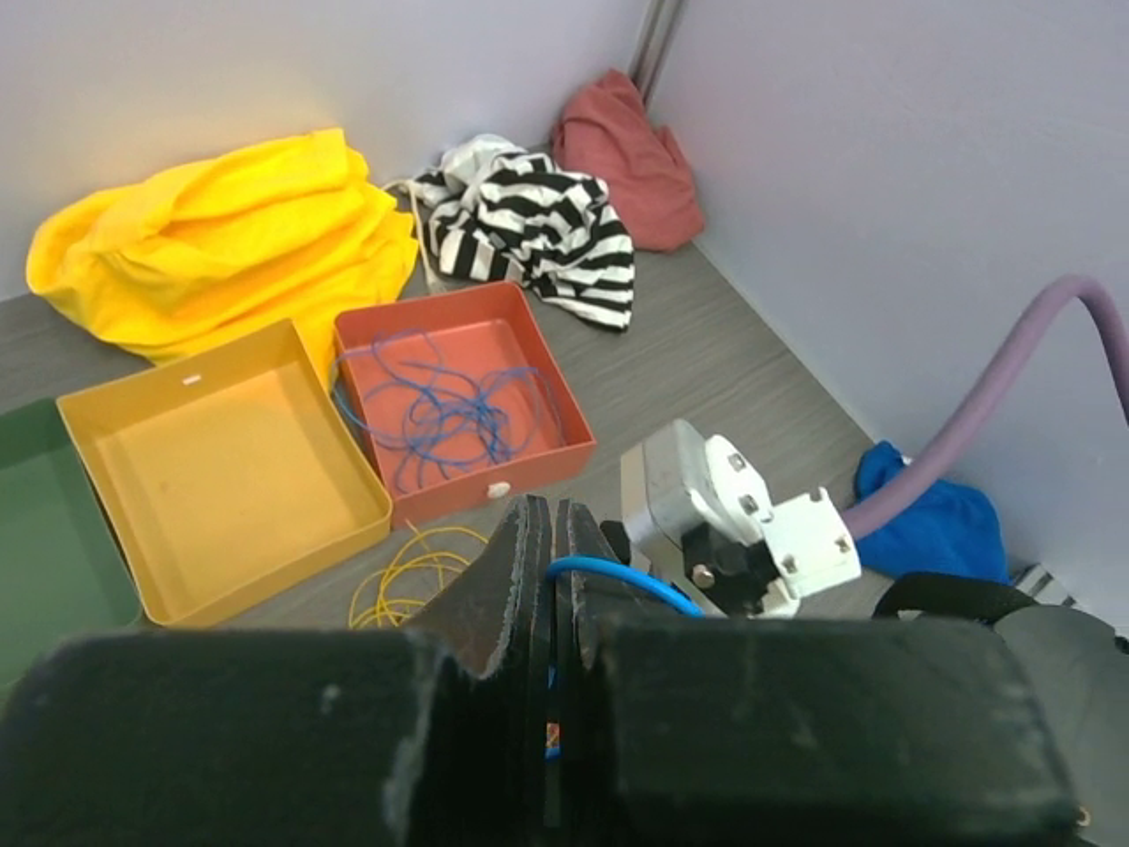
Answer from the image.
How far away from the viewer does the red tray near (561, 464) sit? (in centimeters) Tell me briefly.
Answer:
62.0 centimetres, roughly.
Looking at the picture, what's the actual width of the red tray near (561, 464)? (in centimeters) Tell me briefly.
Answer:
About 18.7 centimetres.
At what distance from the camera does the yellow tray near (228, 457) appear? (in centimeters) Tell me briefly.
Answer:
Looks like 58.6 centimetres.
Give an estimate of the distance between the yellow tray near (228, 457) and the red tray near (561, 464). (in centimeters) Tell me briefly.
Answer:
Somewhere around 28.5 centimetres.
